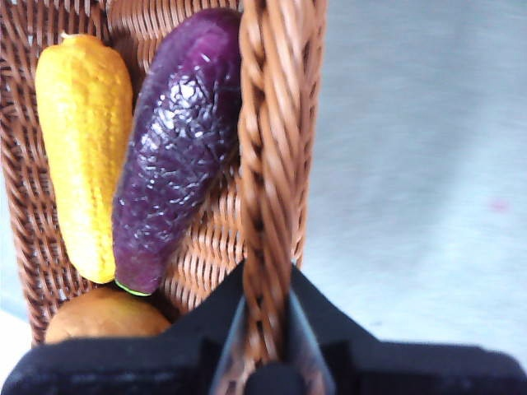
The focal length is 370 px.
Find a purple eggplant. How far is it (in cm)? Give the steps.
Pixel: (184, 137)
Endpoints: (130, 139), (226, 162)
Size in the image = sqrt((226 - 130)^2 + (162 - 139)^2) = 99 px
True size: about 3.9 cm
Depth = focal length * true size / size in the image = 370 * 3.9 / 99 = 14.6 cm
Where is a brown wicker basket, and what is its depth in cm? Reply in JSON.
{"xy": [251, 218], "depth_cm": 10.1}
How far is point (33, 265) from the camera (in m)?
0.22
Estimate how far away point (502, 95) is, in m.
0.28
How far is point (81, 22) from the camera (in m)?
0.21
